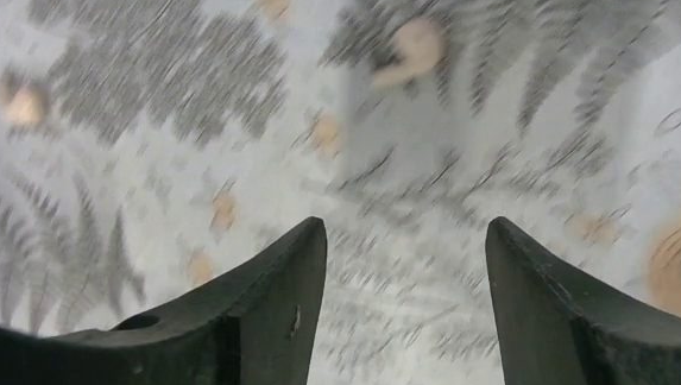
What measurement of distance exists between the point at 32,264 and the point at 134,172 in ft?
0.30

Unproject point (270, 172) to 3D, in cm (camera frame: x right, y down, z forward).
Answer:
(-2.9, -0.9, 22.5)

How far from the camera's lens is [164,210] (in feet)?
0.82

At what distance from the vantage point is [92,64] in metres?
0.24

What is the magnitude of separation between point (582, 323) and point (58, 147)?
0.26 metres

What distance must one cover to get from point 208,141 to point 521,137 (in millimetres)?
133

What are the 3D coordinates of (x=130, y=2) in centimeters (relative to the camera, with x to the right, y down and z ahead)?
(-8.9, -8.1, 22.8)

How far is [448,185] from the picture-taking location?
19.7cm

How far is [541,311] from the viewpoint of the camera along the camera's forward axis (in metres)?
0.09

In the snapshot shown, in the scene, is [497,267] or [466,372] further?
[466,372]

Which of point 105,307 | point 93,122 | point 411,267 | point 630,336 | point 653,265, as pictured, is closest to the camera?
point 630,336

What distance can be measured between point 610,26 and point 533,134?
45mm

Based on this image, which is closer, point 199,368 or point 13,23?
point 199,368

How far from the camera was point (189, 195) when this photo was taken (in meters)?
0.24

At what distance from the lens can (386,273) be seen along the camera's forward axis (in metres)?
0.22

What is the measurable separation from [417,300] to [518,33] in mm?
114

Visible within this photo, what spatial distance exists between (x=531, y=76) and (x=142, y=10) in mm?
165

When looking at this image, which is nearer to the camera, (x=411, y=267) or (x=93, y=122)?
(x=411, y=267)

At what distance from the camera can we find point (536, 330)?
0.290ft

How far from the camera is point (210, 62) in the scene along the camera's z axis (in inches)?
8.71

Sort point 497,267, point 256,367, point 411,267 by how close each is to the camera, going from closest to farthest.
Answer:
point 256,367 → point 497,267 → point 411,267

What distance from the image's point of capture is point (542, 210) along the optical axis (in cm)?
18.6

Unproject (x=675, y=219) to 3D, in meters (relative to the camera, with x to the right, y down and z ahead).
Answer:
(0.119, 0.010, 0.169)
